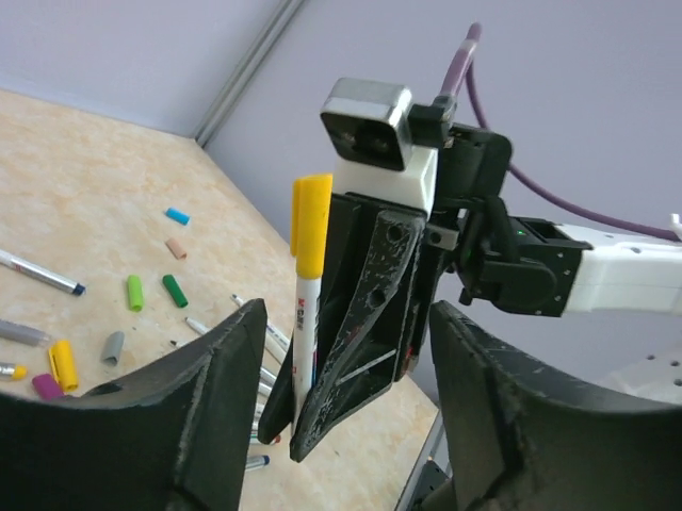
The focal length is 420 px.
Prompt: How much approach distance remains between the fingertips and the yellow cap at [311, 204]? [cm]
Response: 1.9 cm more.

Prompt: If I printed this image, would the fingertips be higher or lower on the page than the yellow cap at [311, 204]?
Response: In the image, the fingertips appear lower than the yellow cap at [311, 204].

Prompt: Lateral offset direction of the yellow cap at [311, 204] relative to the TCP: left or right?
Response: Left, I think.

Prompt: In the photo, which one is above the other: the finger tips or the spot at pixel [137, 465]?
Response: In the photo, the finger tips are above the spot at pixel [137, 465].

